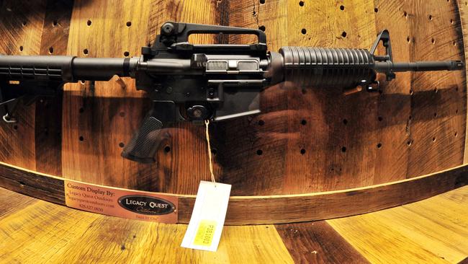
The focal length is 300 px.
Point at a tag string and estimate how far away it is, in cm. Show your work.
Location: (209, 151)
Opposite edges: (206, 120), (213, 182)
Size in pixels = √((213 − 206)² + (182 − 120)²) = 62 px
True size ≈ 10.7 cm
Distance from the camera = focal length × true size ÷ size in pixels = 300 × 10.7 ÷ 62 = 51.8 cm
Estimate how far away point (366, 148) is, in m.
0.588
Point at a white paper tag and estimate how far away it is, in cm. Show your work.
Location: (207, 216)
Opposite edges: (197, 249), (218, 182)
Size in pixels = √((218 − 197)² + (249 − 182)²) = 70 px
True size ≈ 12.0 cm
Distance from the camera = focal length × true size ÷ size in pixels = 300 × 12.0 ÷ 70 = 51.4 cm
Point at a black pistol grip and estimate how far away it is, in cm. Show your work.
Location: (145, 141)
Opposite edges: (132, 160), (159, 120)
Size in pixels = √((159 − 132)² + (160 − 120)²) = 48 px
True size ≈ 8.2 cm
Distance from the camera = focal length × true size ÷ size in pixels = 300 × 8.2 ÷ 48 = 51.2 cm
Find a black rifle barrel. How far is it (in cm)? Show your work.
Location: (344, 66)
Opposite edges: (276, 63), (462, 68)
Size in pixels = √((462 − 276)² + (68 − 63)²) = 186 px
True size ≈ 31.1 cm
Distance from the camera = focal length × true size ÷ size in pixels = 300 × 31.1 ÷ 186 = 50.2 cm
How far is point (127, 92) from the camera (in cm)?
55.6
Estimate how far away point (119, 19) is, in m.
0.562
